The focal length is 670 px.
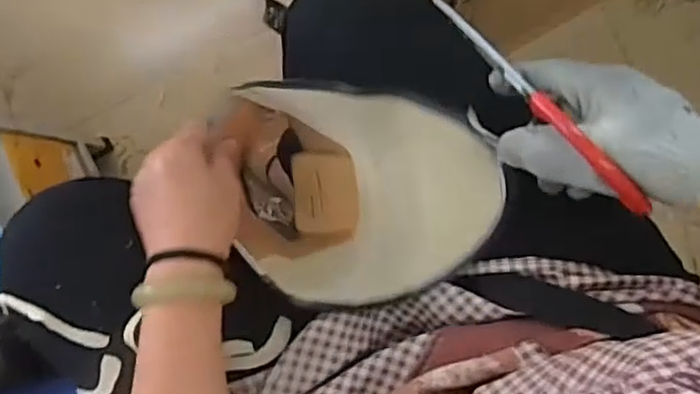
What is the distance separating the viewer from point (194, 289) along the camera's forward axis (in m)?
0.433

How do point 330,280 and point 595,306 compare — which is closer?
point 595,306

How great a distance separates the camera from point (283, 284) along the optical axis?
0.501 m

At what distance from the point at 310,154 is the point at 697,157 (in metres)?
0.271

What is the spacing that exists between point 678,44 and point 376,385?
913 mm

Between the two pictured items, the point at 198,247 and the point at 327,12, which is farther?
the point at 327,12

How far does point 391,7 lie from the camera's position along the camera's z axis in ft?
1.713

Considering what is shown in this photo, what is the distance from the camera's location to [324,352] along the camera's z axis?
1.580ft

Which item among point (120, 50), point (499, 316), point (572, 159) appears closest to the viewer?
point (572, 159)

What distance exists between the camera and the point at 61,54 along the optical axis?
119.9 cm

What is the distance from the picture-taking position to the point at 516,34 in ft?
2.796

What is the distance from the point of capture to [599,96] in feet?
1.336

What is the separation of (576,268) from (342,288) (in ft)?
0.542

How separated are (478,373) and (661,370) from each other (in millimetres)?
141

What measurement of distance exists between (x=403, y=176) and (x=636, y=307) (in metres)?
0.178

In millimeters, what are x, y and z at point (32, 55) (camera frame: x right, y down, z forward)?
(-568, -254, 1202)

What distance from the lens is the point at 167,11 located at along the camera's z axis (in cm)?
117.9

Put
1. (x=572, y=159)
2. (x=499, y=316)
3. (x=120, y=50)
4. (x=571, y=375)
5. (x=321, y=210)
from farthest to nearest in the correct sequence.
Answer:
(x=120, y=50) → (x=321, y=210) → (x=499, y=316) → (x=572, y=159) → (x=571, y=375)

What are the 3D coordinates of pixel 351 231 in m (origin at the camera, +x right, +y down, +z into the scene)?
(0.001, 0.026, 0.507)

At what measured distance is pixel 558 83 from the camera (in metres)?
0.423

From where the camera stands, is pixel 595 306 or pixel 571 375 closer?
pixel 571 375

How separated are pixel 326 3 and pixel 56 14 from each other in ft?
2.846

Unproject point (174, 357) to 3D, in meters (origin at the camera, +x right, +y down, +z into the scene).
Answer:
(-0.110, 0.101, 0.422)
